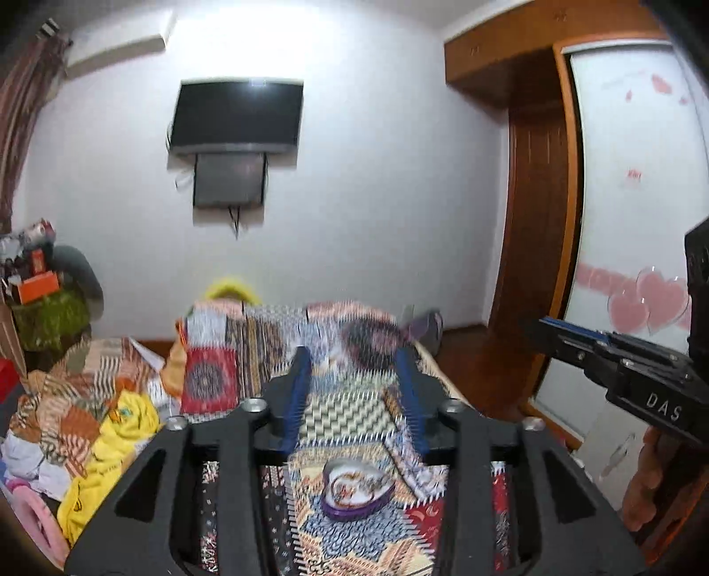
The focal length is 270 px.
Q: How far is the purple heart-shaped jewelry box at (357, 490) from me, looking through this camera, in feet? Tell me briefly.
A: From the lens, the purple heart-shaped jewelry box at (357, 490) is about 0.9 ft away.
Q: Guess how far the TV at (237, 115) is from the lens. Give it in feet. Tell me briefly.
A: The TV at (237, 115) is at a depth of 3.8 ft.
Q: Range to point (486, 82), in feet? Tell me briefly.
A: In this image, the depth of point (486, 82) is roughly 4.5 ft.
